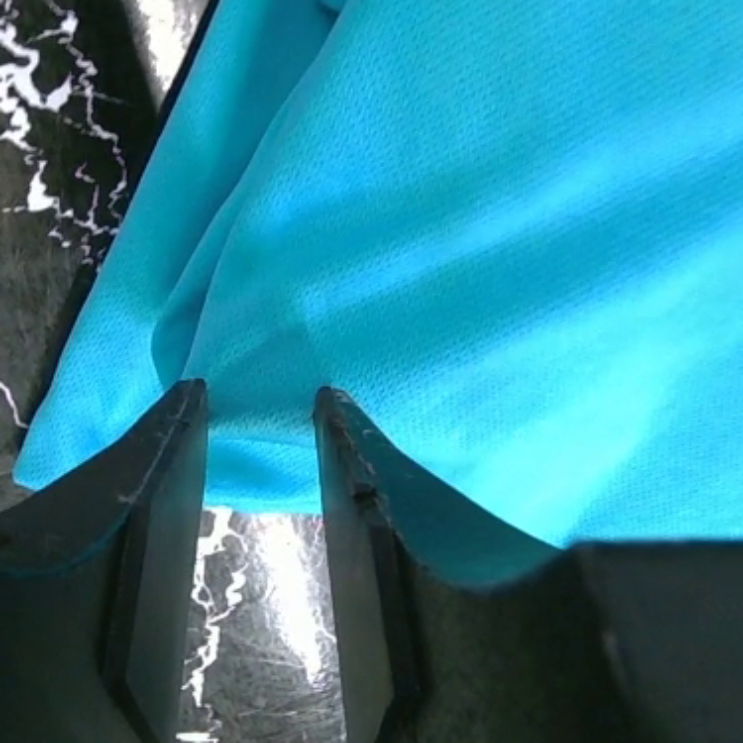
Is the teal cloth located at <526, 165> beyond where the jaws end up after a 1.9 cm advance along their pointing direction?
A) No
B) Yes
B) Yes
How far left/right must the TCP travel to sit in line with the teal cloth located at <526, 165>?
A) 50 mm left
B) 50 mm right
B) 50 mm right
